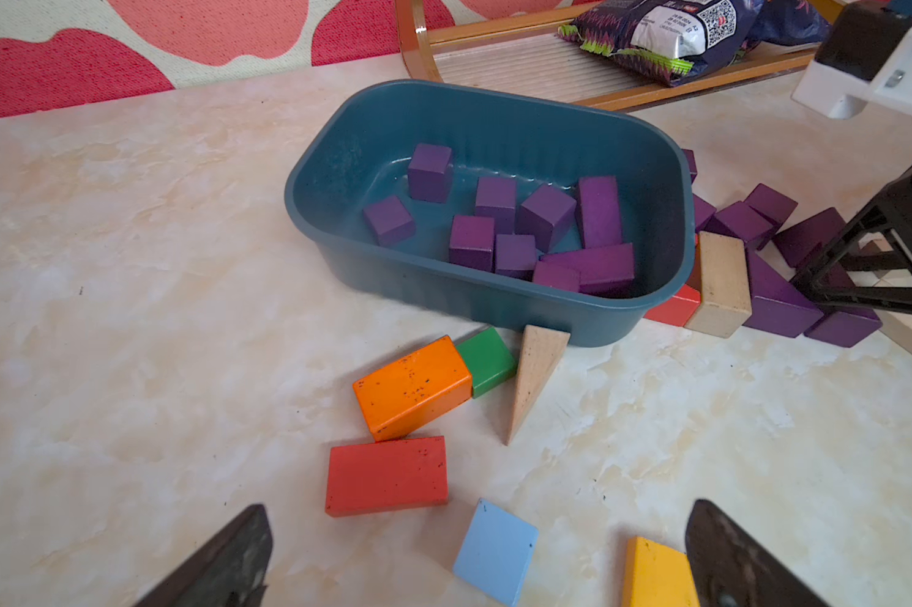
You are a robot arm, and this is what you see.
If the light-blue block @ [494, 554] and the purple cube @ [548, 210] were lined up directly in front of the lens without changing how far each is from it, which would stay fully visible, the light-blue block @ [494, 554] or the purple cube @ [548, 210]?
The light-blue block.
If I draw an arrow from the purple brick @ [388, 217] to the gripper, does it point left or right?
Right.
If you crop this photo a little at a time from the top edge, which of the light-blue block @ [494, 554] or the purple cube @ [548, 210] gets cut off first?
The purple cube.
